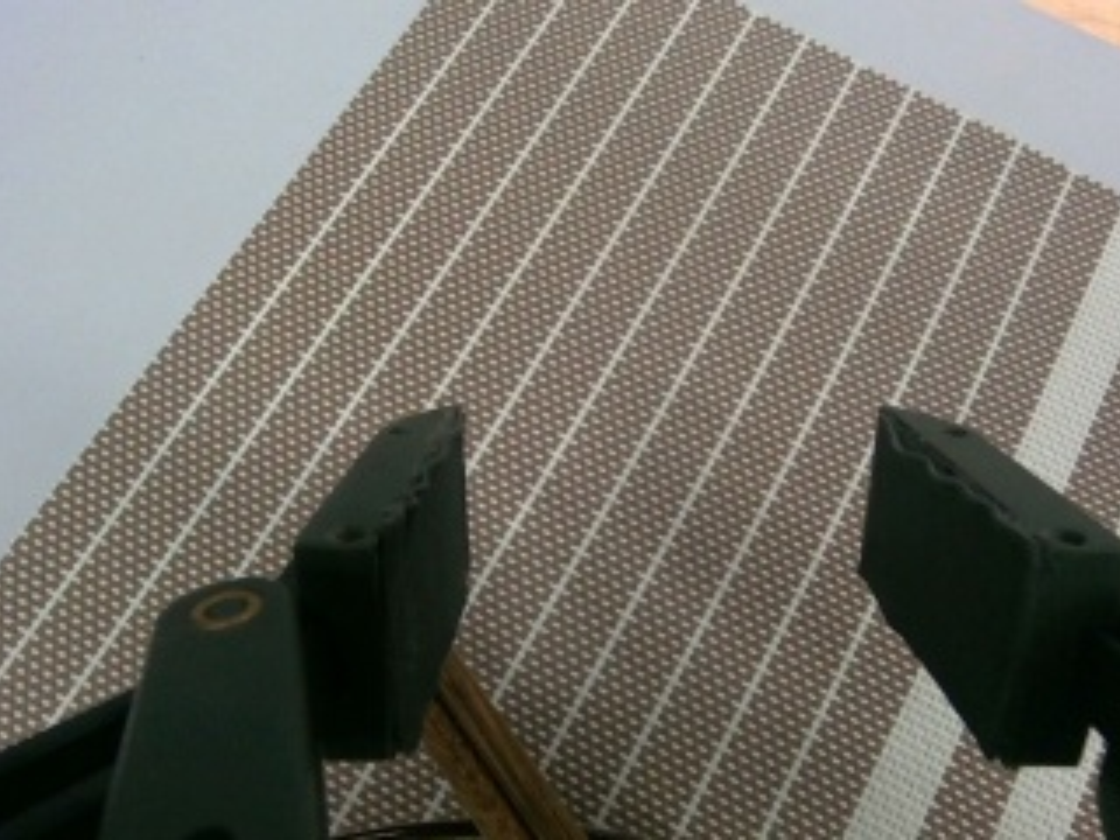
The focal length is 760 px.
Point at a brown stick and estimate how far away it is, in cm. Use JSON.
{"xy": [512, 799], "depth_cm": 9.6}
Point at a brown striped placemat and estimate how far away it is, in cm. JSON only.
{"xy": [635, 232], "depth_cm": 15.4}
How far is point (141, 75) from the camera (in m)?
0.159
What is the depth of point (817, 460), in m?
0.144
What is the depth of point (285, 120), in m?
0.157
